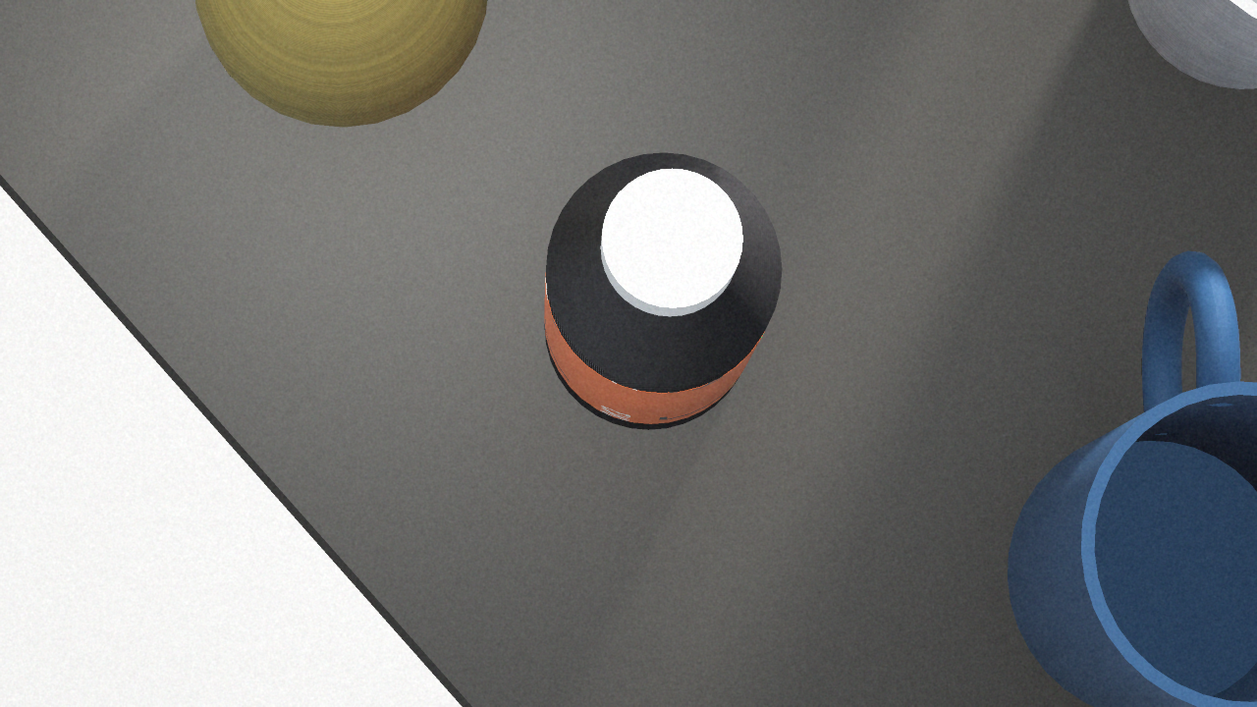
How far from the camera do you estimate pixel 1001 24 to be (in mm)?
796

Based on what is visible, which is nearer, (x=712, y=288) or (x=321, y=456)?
(x=712, y=288)

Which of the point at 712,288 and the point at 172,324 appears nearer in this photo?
the point at 712,288

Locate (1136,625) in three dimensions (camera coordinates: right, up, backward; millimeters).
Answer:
(129, -69, -773)

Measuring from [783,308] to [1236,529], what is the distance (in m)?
0.13

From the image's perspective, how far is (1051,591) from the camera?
716 millimetres

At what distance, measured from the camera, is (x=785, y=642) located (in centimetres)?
77.4

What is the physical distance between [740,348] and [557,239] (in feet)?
0.16

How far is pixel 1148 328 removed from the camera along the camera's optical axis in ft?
2.47

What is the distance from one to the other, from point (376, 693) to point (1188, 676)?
3.036ft

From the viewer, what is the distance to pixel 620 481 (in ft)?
2.55

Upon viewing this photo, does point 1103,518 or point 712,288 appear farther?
point 1103,518

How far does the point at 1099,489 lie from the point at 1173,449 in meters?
0.11

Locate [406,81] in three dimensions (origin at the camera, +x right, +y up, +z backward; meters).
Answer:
(-0.054, 0.066, -0.737)

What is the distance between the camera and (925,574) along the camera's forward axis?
77.7 centimetres

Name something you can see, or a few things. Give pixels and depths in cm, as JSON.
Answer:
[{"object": "bottle", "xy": [658, 289], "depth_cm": 64.7}]

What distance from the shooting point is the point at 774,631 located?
0.77 metres

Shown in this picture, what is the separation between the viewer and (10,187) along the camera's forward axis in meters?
0.78
